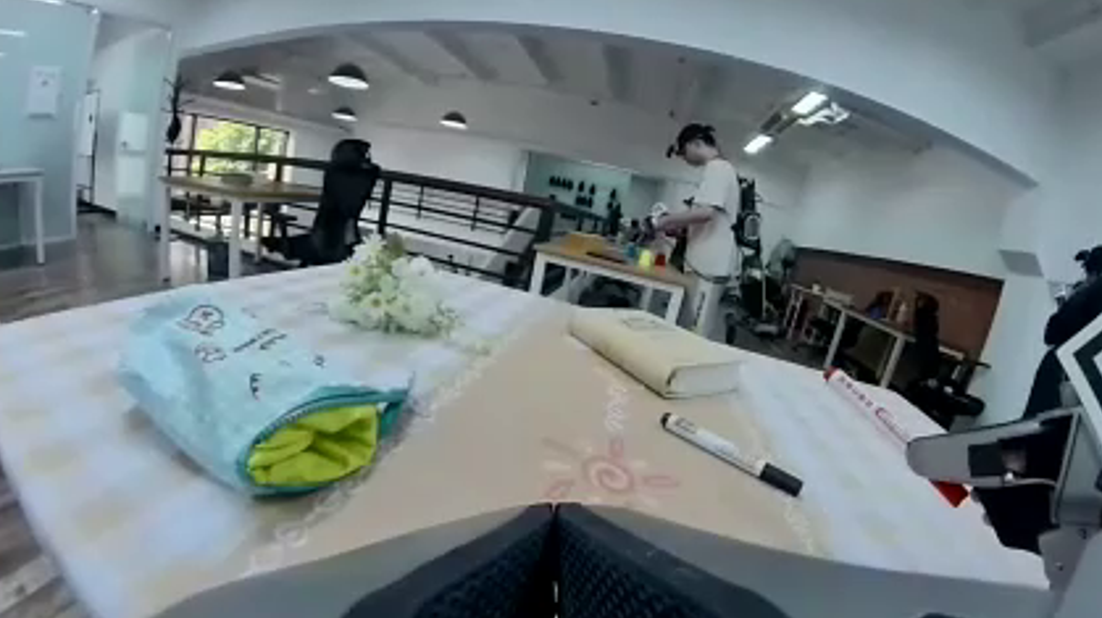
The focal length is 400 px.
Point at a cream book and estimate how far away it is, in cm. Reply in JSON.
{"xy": [656, 348], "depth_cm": 49.7}
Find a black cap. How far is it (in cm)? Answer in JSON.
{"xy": [779, 482], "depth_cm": 30.8}
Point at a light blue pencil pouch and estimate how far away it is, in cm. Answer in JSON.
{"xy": [256, 387], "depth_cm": 20.0}
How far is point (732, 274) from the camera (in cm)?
220.4
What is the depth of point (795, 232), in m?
4.93
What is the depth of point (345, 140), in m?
2.17
